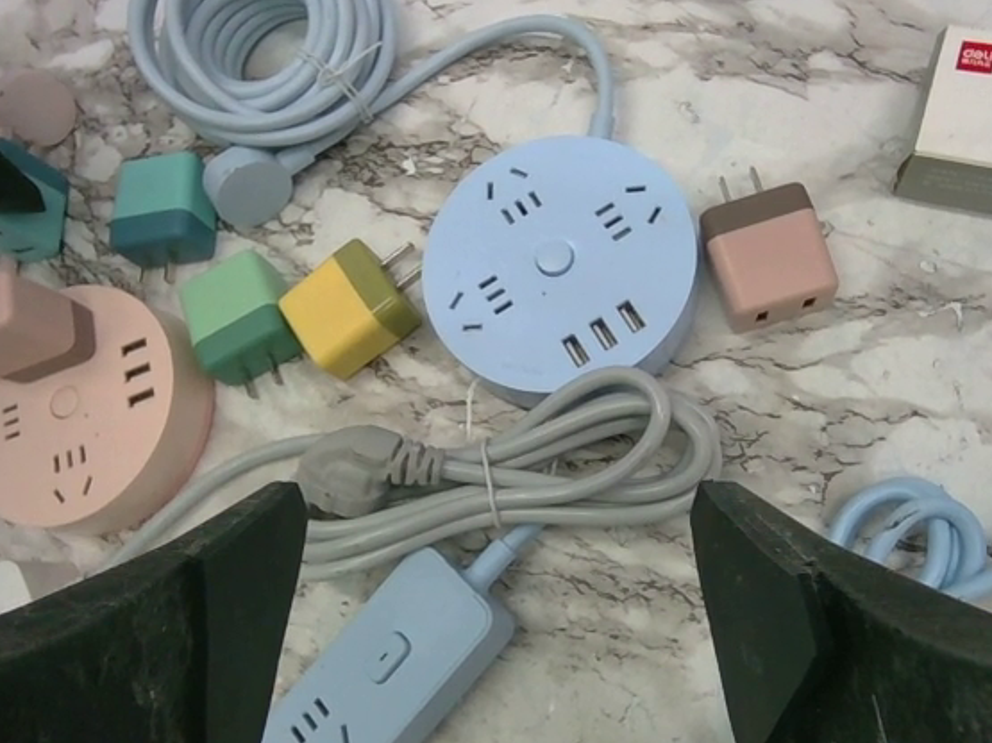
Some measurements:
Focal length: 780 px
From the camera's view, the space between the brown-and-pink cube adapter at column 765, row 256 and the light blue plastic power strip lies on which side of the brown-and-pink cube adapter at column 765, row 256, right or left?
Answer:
Left.
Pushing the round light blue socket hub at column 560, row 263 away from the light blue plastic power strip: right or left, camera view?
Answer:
Right.
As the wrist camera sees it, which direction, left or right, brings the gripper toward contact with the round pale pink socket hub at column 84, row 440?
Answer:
Left.
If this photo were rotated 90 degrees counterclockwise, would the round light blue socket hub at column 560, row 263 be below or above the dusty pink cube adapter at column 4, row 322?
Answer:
Above.
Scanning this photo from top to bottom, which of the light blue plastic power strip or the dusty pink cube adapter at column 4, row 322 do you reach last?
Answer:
The light blue plastic power strip.
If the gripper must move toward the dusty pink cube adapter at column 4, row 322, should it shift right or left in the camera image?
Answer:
Left.
